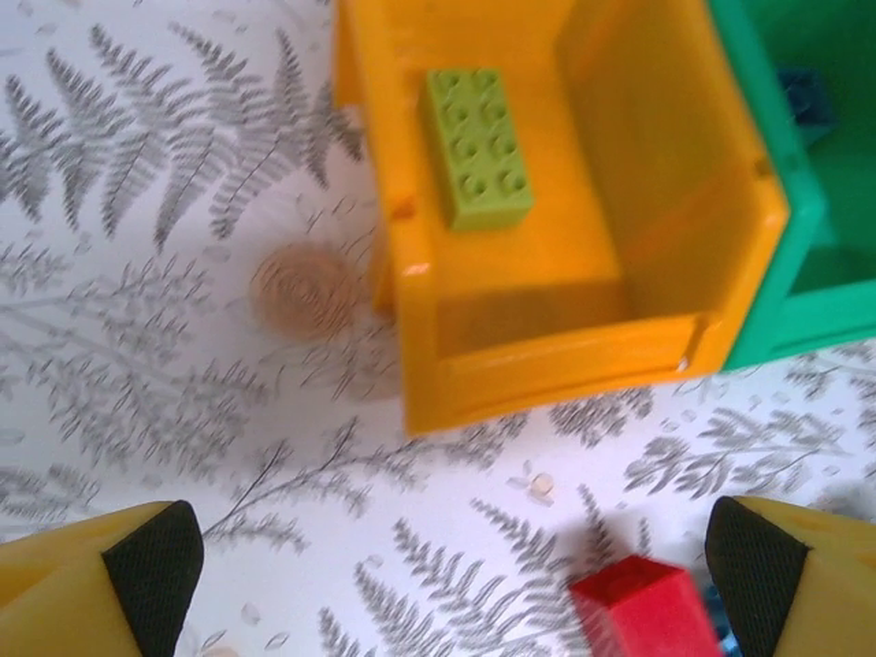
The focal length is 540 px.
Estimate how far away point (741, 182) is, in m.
0.163
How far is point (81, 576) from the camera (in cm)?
6.6
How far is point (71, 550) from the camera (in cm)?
7.2
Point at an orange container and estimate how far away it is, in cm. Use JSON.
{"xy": [548, 370], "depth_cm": 17.4}
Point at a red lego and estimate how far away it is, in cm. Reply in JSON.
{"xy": [645, 609], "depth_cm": 16.9}
